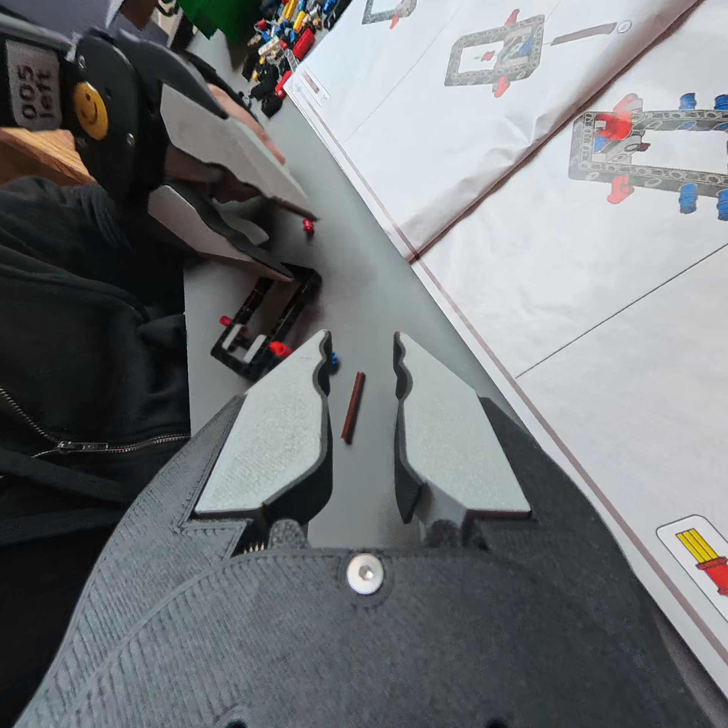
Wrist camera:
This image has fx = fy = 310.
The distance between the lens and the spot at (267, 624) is 4.4 centimeters.
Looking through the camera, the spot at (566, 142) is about 13.5 centimeters away.
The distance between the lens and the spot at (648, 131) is 11.9 centimeters.
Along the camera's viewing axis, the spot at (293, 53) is 29.5 centimeters out.
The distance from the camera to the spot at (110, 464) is 25.7 centimeters.
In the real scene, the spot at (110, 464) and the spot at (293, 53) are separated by 41.3 centimeters, point to point.
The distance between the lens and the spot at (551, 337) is 12.4 centimeters.
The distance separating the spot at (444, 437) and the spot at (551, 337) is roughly 7.7 centimeters.
